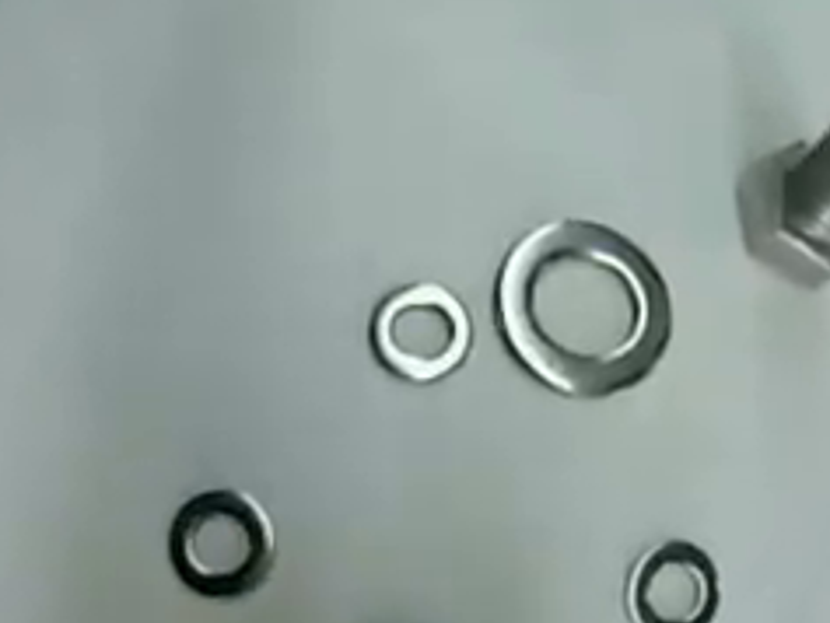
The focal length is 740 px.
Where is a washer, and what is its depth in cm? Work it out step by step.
Location: (586, 376)
Edge pixels: (516, 243), (647, 374)
Apparent span = sqrt((647 - 516)**2 + (374 - 243)**2) = 185 px
Actual span ~ 3.7 cm
Distance = focal length * actual span / apparent span = 740 * 3.7 / 185 = 14.8 cm
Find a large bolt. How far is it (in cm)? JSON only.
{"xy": [810, 201], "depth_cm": 12.7}
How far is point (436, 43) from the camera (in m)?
0.156
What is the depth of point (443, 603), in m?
0.130
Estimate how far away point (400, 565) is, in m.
0.132
